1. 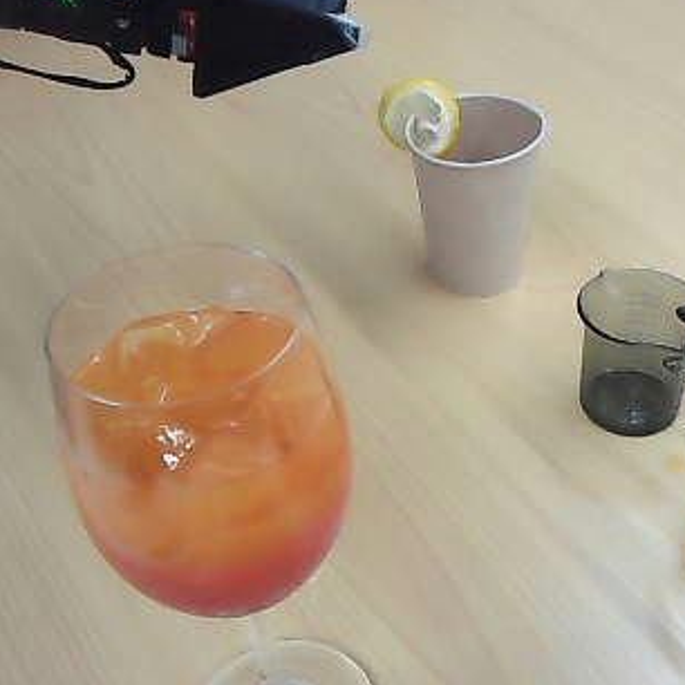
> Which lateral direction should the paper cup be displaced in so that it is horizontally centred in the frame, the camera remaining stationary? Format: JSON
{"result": "left"}
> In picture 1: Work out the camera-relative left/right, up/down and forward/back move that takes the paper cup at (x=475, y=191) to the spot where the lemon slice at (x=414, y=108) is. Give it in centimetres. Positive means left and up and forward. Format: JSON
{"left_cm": 3.2, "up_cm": 4.9, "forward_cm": 2.7}
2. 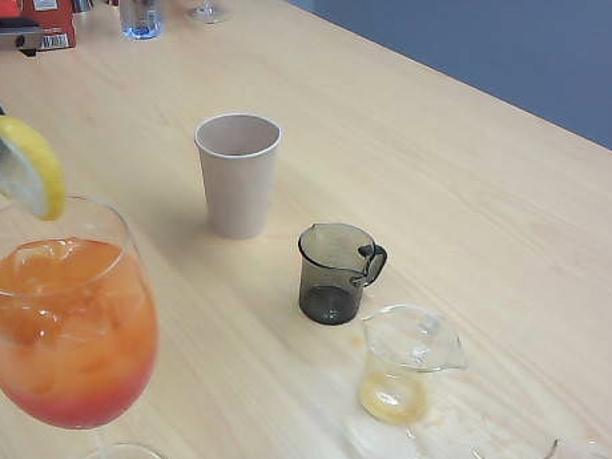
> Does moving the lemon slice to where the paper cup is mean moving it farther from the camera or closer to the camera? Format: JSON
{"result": "farther"}
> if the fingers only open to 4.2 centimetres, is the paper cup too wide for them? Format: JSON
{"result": true}
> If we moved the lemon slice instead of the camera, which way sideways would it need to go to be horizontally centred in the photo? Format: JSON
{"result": "right"}
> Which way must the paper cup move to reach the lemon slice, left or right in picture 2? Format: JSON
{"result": "left"}
